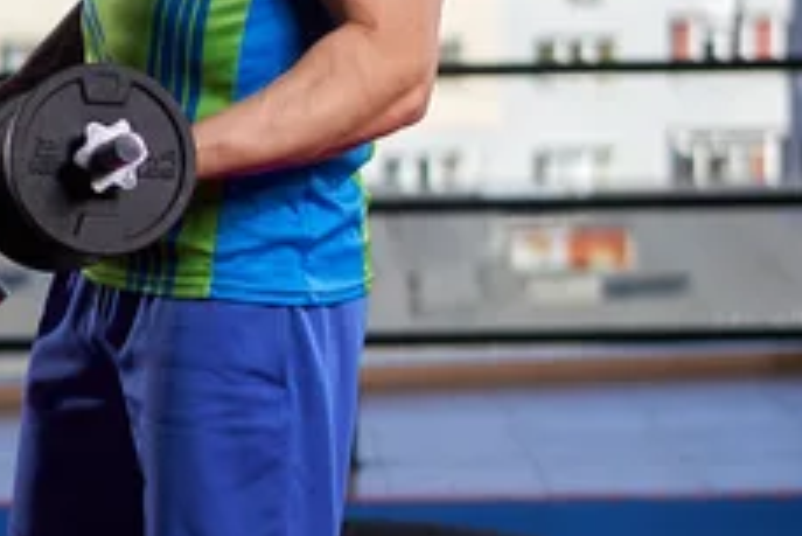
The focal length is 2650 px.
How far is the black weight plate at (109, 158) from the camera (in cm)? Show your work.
Edges: (88, 65), (88, 266)
Actual size ~ 15.1 cm
Size in pixels = 266 - 65 = 201 px
Depth = focal length * actual size / size in pixels = 2650 * 15.1 / 201 = 199.1 cm
